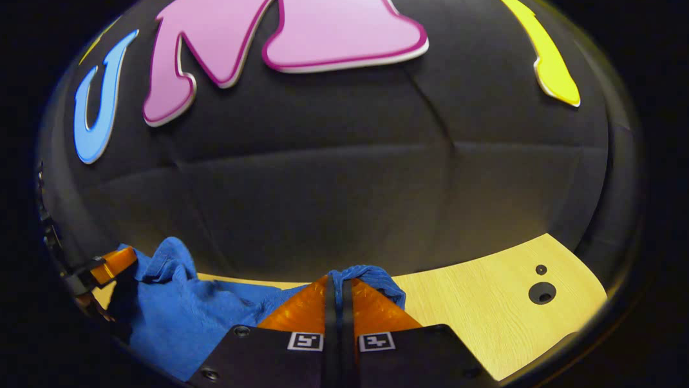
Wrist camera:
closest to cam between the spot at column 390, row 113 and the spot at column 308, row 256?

the spot at column 390, row 113

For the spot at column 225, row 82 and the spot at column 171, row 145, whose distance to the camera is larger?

the spot at column 171, row 145

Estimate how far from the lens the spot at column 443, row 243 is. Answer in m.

0.245m

